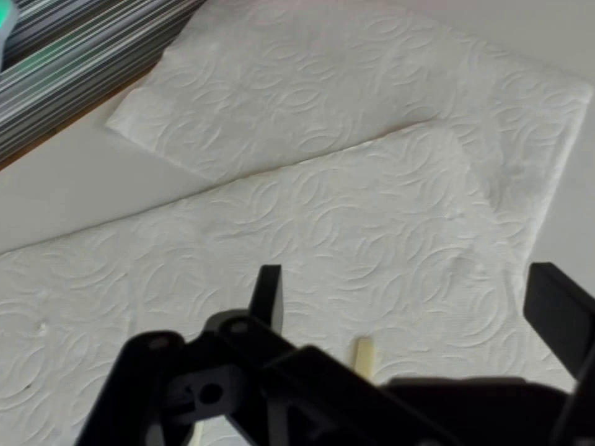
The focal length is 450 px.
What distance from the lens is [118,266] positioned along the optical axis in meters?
0.278

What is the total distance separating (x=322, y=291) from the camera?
267 mm

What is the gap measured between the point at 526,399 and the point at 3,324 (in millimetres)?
284

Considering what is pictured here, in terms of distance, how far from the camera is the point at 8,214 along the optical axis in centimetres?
29.2

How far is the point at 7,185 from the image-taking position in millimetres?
298

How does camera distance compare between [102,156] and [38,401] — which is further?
[102,156]

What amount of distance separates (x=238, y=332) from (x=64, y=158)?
242mm

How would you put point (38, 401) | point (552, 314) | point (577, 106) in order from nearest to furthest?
point (552, 314) → point (38, 401) → point (577, 106)

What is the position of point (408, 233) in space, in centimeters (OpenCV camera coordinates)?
(6.8, 0.6, 27.4)

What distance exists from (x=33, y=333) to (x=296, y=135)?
7.69 inches

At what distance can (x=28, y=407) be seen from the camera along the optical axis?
25.7 cm

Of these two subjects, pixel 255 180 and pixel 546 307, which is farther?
pixel 255 180

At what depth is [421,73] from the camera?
306 millimetres

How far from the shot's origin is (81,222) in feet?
0.945

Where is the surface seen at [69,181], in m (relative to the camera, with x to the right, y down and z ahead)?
(-0.144, -0.026, 0.297)

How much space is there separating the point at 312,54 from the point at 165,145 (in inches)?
4.61

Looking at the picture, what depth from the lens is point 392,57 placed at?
12.22 inches

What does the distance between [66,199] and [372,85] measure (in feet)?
0.689

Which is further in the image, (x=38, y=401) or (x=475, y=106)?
(x=475, y=106)

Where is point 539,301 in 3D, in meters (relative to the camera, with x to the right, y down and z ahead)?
(0.081, 0.026, 0.147)

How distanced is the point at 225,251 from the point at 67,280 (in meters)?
0.094

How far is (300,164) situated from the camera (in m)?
0.290

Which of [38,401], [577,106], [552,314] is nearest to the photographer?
[552,314]
